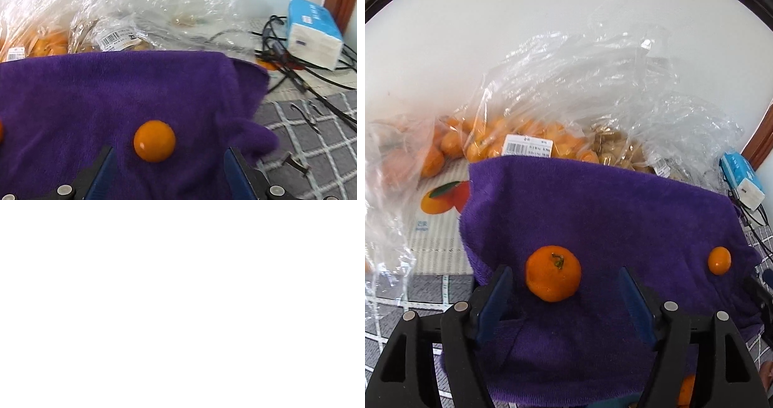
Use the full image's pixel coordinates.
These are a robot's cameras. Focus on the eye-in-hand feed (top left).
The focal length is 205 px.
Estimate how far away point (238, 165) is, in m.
0.09
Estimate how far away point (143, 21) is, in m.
0.25
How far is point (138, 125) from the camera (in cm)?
18.9
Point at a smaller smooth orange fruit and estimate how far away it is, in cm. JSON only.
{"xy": [154, 141], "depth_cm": 15.4}
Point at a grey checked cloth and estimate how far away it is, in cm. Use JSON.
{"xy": [340, 125], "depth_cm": 18.2}
